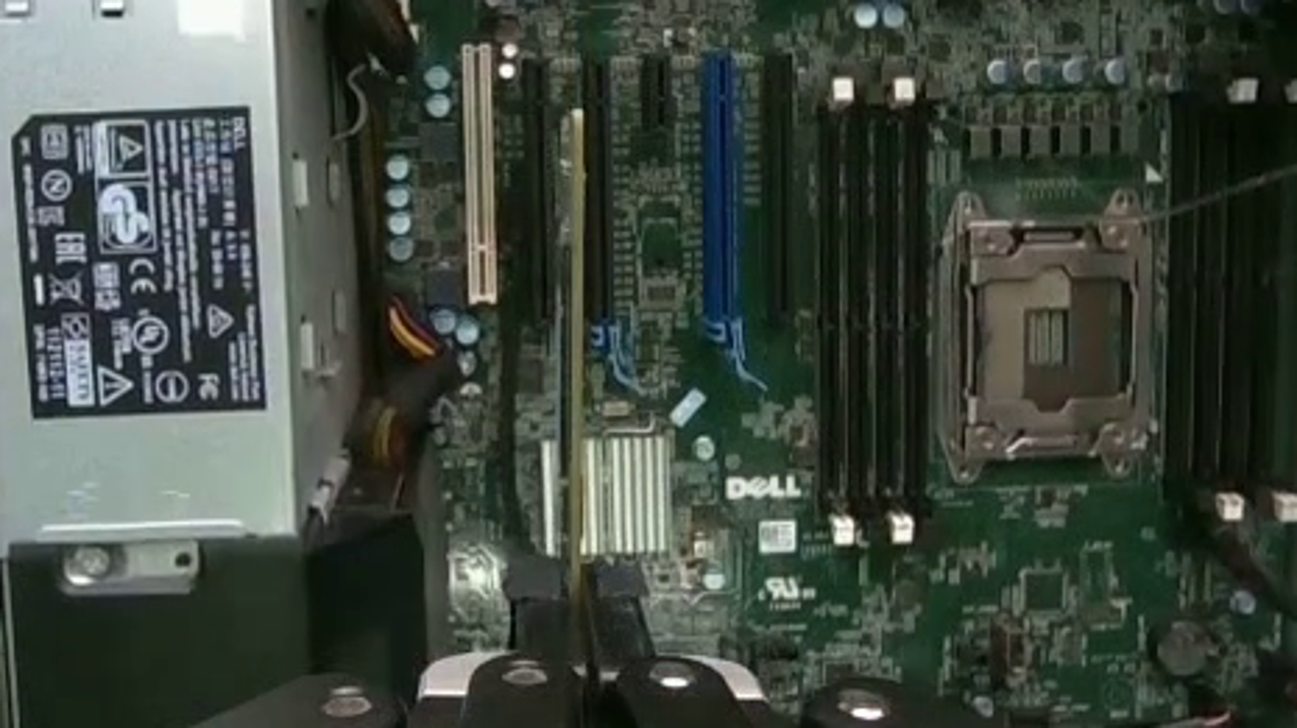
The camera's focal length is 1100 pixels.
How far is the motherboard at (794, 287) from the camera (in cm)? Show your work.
True size ≈ 31.4 cm
Opposite edges: (389, 287), (1284, 287)
Size in pixels = 1284 - 389 = 895 px
Depth = focal length * true size / size in pixels = 1100 * 31.4 / 895 = 38.6 cm
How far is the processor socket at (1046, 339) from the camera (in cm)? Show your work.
True size ≈ 8.2 cm
Opposite edges: (1042, 221), (1050, 455)
Size in pixels = sqrt((1050 - 1042)^2 + (455 - 221)^2) = 234 px
Depth = focal length * true size / size in pixels = 1100 * 8.2 / 234 = 38.5 cm
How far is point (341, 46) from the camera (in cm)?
32.8
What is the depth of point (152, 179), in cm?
23.1
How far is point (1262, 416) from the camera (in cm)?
38.4
